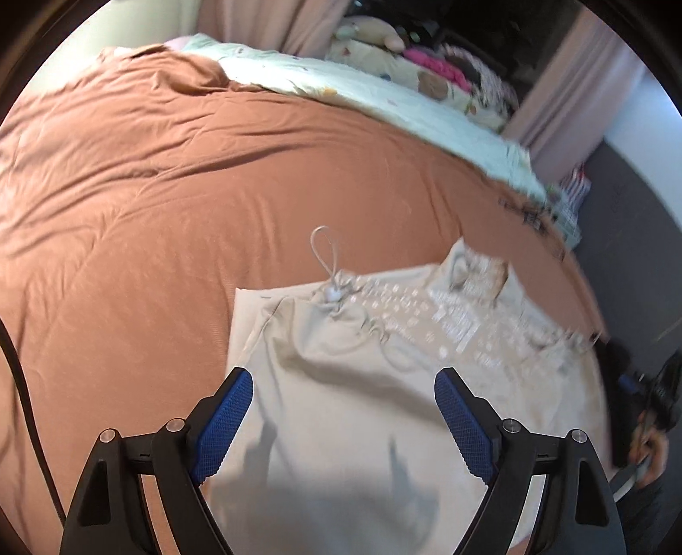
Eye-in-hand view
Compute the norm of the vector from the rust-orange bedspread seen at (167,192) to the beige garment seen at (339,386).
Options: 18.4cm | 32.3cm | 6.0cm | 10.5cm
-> 32.3cm
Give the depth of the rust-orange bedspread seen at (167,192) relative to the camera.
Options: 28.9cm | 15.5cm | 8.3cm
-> 28.9cm
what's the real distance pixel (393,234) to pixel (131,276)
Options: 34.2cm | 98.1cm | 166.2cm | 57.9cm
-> 34.2cm
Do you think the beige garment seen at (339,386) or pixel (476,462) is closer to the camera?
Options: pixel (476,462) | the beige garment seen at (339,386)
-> pixel (476,462)
